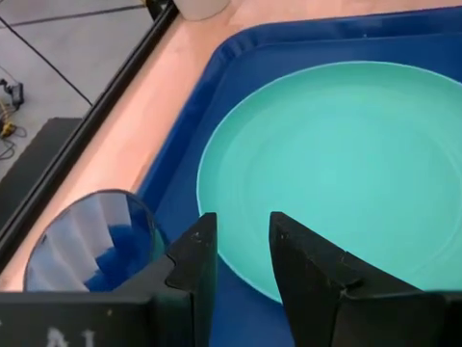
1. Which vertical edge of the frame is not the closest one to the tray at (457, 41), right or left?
Left.
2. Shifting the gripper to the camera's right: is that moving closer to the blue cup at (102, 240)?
No.
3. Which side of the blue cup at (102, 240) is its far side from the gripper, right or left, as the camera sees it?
Left.
